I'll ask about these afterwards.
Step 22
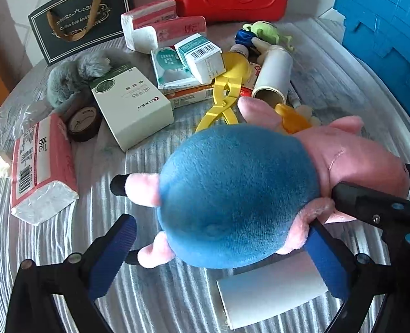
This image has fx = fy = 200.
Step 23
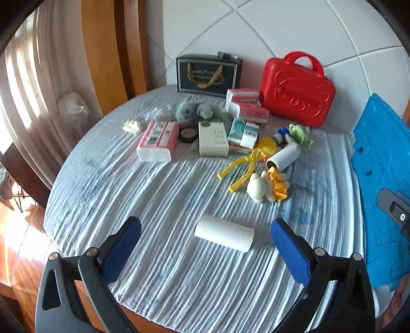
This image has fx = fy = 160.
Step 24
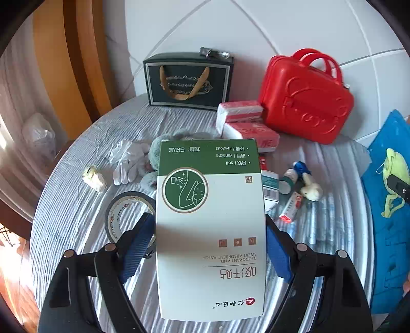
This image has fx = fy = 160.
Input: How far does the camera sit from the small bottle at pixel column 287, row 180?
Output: roughly 12.5 in
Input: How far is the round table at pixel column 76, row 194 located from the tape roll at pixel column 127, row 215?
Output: roughly 6.6 in
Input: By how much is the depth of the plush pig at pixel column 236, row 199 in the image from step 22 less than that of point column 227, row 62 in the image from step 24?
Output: 10.2 in
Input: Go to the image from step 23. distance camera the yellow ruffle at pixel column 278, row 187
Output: roughly 12.5 in
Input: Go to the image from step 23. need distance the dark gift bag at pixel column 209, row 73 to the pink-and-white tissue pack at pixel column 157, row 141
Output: roughly 16.8 in
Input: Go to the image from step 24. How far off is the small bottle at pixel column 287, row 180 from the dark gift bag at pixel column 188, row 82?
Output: roughly 15.1 in
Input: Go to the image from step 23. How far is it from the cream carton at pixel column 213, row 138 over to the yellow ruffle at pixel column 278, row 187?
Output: roughly 8.1 in
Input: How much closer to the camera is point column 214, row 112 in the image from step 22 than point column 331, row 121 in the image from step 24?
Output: 4.9 in
